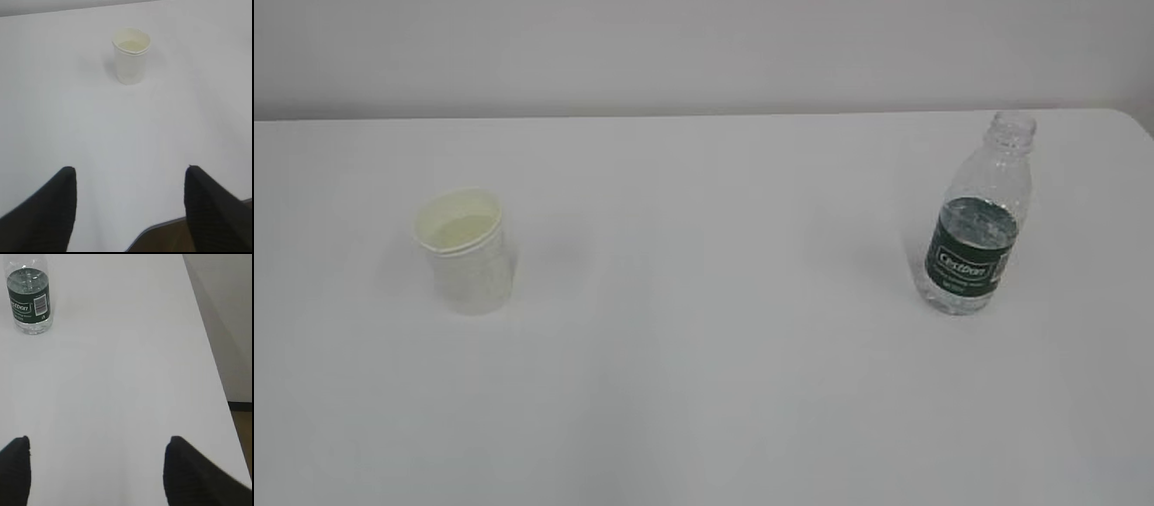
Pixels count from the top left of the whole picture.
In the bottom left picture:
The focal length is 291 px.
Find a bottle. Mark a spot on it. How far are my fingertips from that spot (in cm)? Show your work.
Where the fingertips would meet: pixel (96, 447), depth ~ 12.1 cm
Bottle: pixel (28, 296), depth ~ 40.7 cm
Forward = object depth - fingertip depth = 40.7 - 12.1 = 28.6 cm
Right of the fingertips ~ -9.6 cm
Down from the fingertips ~ -15.0 cm
Total distance = sqrt(forward**2 + right**2 + down**2) = sqrt(28.6**2 + (-9.6)**2 + (-15.0)**2) = 33.7 cm
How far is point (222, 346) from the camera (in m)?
0.973
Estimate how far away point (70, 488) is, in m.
0.327
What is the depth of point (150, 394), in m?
0.412
